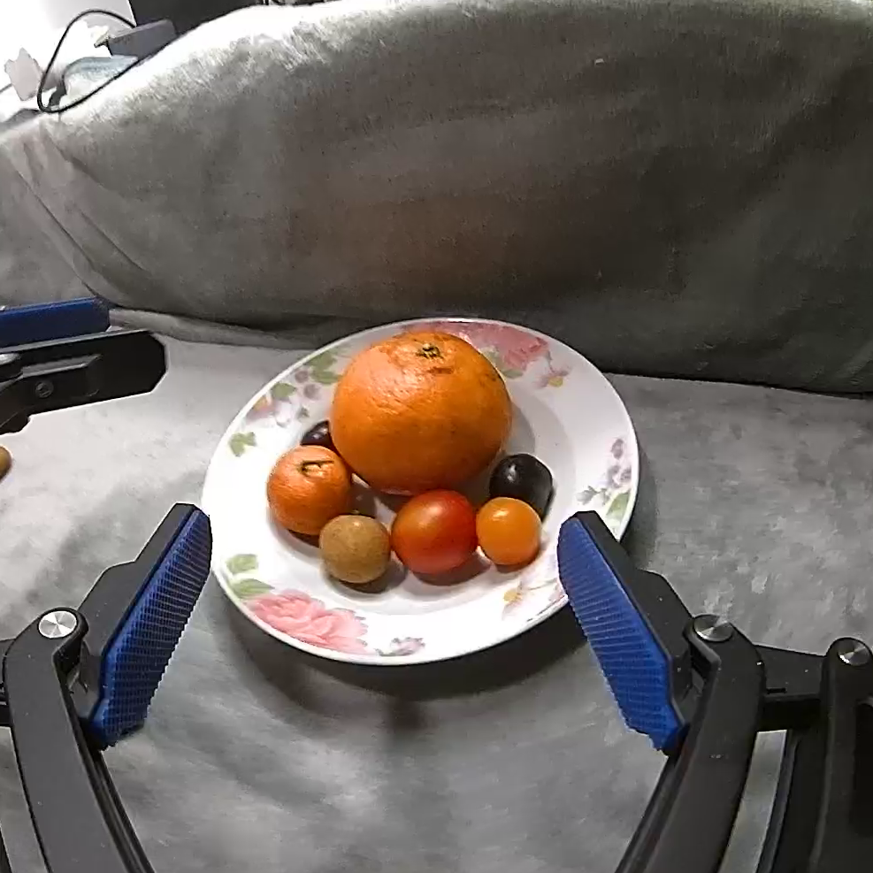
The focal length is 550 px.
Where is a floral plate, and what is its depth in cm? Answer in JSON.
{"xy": [570, 417], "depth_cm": 22.5}
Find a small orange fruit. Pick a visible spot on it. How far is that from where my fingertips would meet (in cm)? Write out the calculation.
Where the fingertips would meet: at (385, 522), depth ≈ 12.9 cm
Small orange fruit: at (310, 482), depth ≈ 21.1 cm
Forward = object depth - fingertip depth = 21.1 - 12.9 = 8.2 cm
Right of the fingertips ≈ -2.9 cm
Down from the fingertips ≈ 0.7 cm
Distance = √(forward² + right² + down²) = √(8.2² + (-2.9)² + 0.7²) = 8.7 cm
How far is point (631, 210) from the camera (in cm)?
21.0
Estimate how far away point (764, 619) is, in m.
0.147
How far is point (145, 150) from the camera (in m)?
0.282
